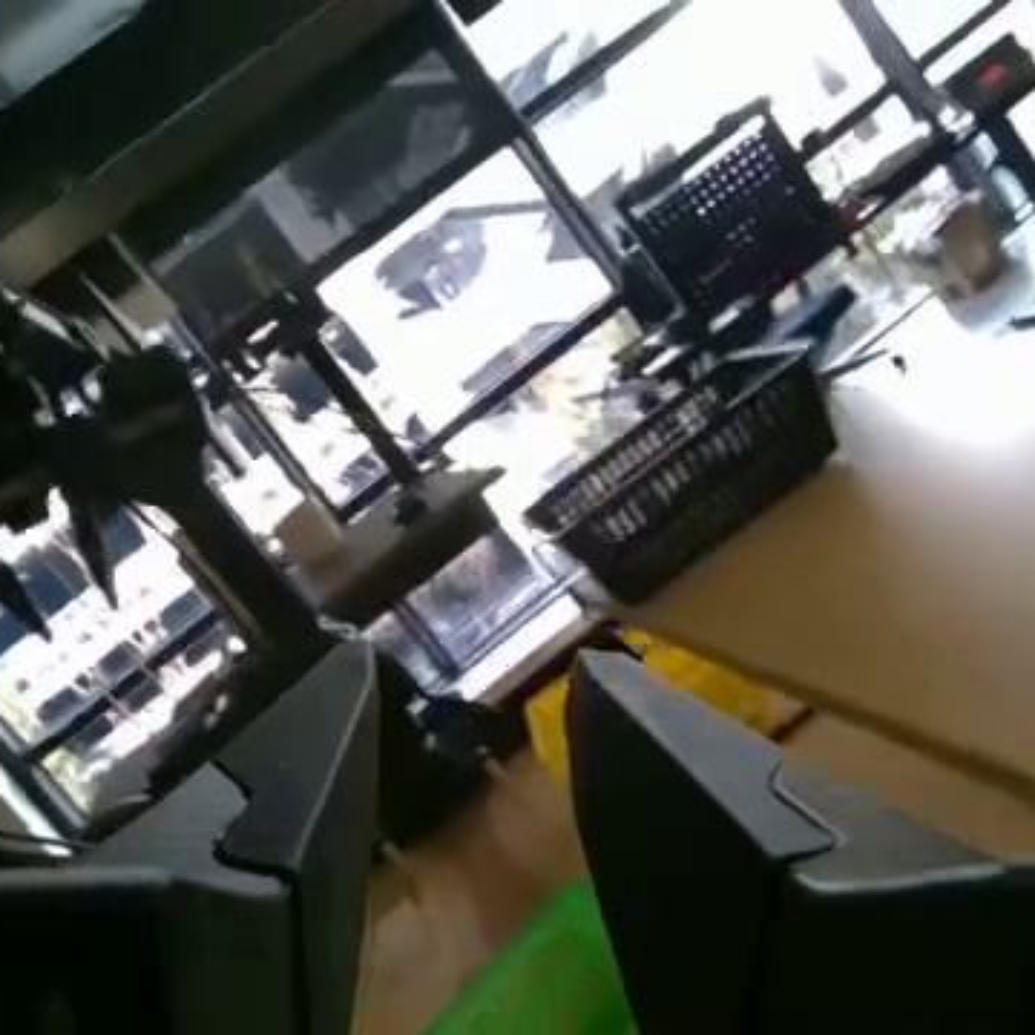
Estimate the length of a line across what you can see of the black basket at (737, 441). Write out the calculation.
Physical size: about 14.7 cm
Opposite edges: (576, 560), (815, 381)
Size in the image = sqrt((815 - 576)^2 + (560 - 381)^2) = 299 px
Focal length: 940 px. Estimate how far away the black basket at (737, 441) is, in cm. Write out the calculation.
Distance from the camera = focal length * physical size / size in the image = 940 * 14.7 / 299 = 46.2 cm
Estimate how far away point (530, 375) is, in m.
3.347
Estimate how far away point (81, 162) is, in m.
3.163
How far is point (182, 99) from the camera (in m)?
3.157
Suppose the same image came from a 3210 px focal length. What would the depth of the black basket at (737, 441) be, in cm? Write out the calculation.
Distance from the camera = focal length * physical size / size in the image = 3210 * 14.7 / 299 = 157.8 cm
